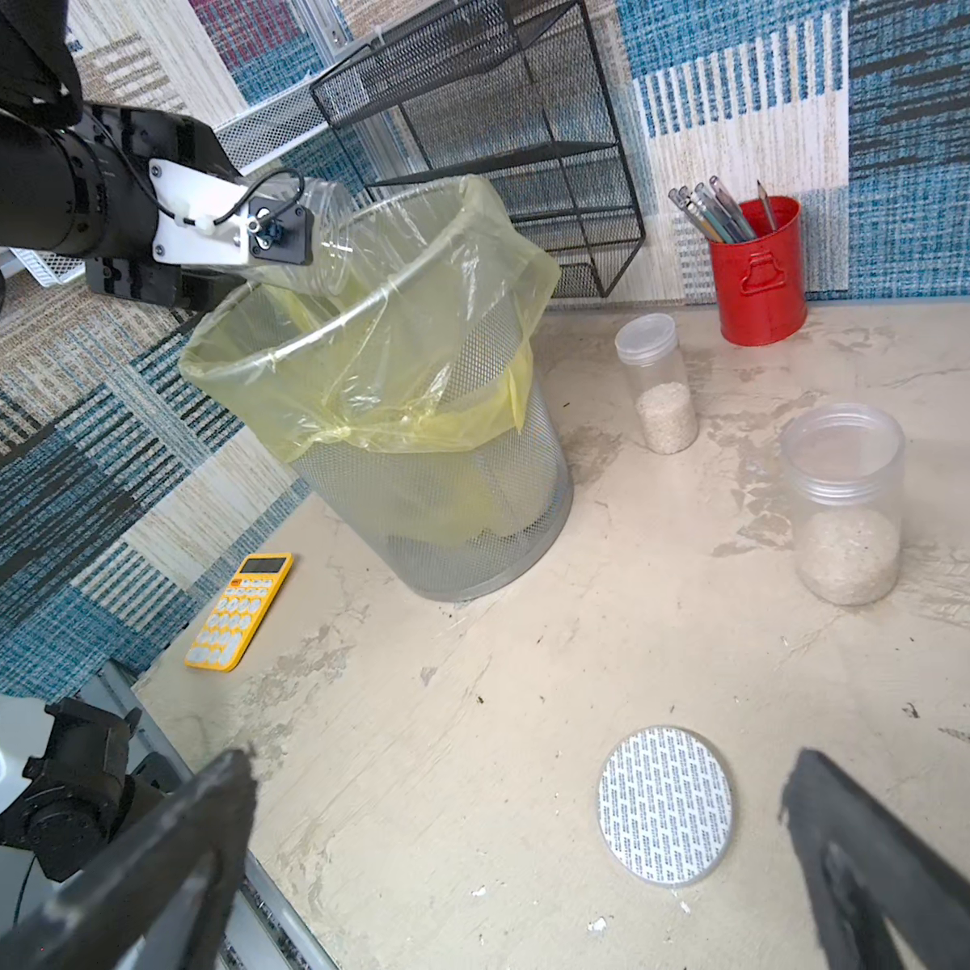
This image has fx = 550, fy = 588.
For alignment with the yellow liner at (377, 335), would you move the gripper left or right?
That's left.

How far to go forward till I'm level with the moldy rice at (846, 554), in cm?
23 centimeters in the pointing direction.

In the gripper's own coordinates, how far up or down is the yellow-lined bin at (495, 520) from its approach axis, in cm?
The gripper should go 15 centimeters down.

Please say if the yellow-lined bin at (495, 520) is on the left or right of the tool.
Left.

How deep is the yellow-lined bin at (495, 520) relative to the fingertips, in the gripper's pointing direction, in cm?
The yellow-lined bin at (495, 520) is 35 centimeters ahead.

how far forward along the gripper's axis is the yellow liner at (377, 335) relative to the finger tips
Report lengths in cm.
About 28 centimeters, forward only.

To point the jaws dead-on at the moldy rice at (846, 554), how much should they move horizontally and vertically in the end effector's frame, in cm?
You'd move 20 centimeters to the right and 11 centimeters down.

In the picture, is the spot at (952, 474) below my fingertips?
No.

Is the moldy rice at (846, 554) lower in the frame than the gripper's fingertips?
No.

